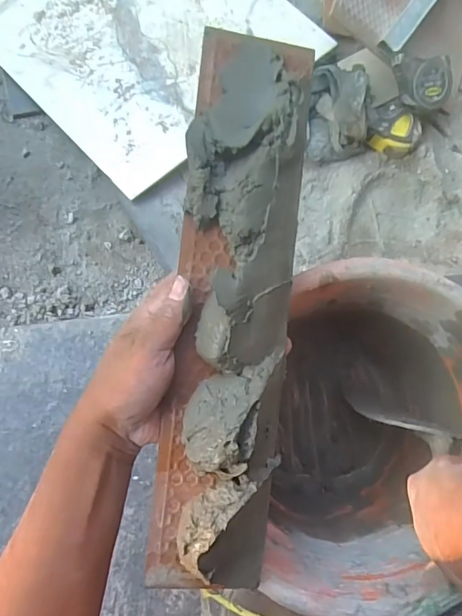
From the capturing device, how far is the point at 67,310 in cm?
58.5

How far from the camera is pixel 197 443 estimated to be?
0.965ft

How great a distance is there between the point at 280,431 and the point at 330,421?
6.1cm

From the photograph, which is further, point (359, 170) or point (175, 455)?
point (359, 170)

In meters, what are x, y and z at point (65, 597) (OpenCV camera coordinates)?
(-0.099, 0.175, 0.271)

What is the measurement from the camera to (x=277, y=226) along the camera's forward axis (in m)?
0.317

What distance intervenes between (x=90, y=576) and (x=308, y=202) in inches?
21.17

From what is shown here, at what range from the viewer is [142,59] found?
653 millimetres

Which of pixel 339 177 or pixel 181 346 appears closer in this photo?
pixel 181 346

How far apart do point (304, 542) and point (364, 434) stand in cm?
17.2

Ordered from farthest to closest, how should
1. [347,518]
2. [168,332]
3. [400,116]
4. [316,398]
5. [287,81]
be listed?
[400,116] > [316,398] > [347,518] > [287,81] > [168,332]

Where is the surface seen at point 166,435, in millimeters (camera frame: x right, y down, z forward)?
(-45, 89, 314)

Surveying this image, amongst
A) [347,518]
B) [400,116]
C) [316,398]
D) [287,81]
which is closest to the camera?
[287,81]

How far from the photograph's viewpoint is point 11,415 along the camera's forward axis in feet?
1.724

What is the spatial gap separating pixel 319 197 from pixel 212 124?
0.378 meters

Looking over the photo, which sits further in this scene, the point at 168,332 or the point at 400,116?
the point at 400,116

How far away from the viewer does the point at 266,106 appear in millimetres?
320

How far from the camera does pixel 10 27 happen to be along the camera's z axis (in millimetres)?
657

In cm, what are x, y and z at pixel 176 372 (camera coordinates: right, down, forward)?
(-3.8, 4.5, 31.6)

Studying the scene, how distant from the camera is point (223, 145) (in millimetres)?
311

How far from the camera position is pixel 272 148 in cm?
30.6

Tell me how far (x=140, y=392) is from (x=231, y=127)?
191 millimetres

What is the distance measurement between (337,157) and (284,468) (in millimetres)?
443
